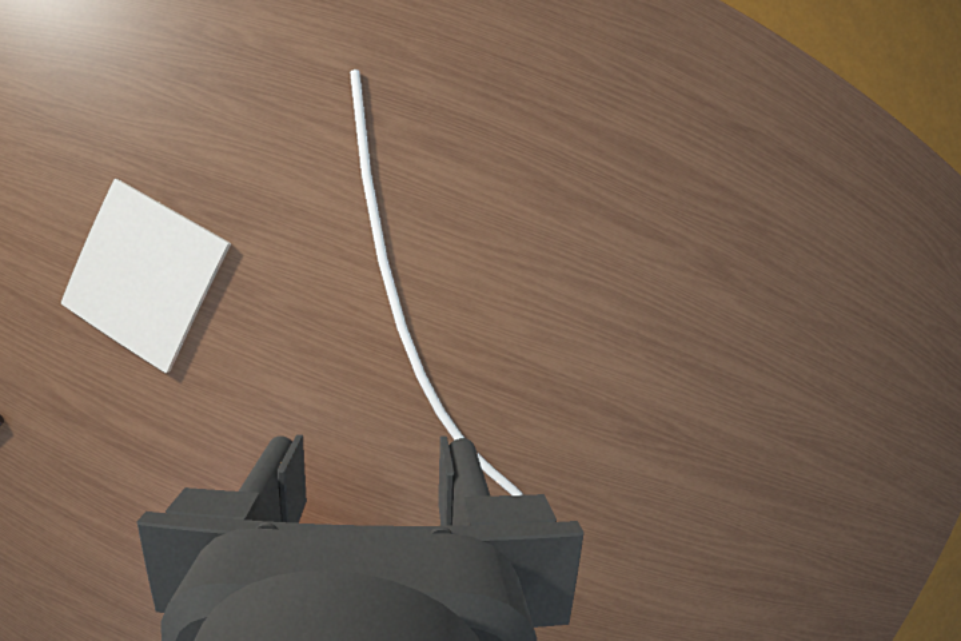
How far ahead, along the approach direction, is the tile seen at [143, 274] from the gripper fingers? 14.3 cm
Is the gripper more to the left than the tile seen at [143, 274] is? No
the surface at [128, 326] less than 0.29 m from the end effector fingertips Yes
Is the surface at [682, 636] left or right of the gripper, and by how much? Right 20.2 cm
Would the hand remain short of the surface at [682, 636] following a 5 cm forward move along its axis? Yes
